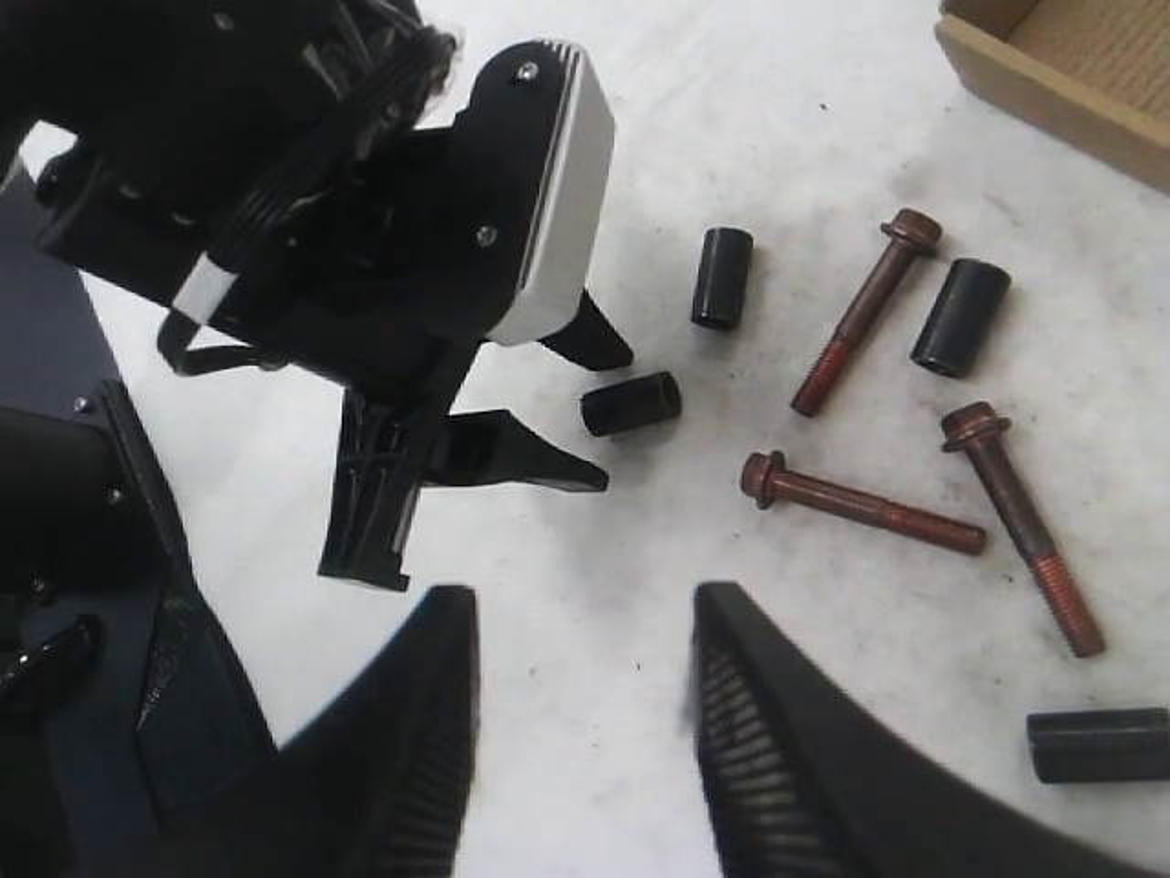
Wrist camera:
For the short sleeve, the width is 1.8 cm.
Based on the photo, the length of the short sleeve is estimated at 3.7 cm.
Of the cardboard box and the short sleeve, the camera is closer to the cardboard box.
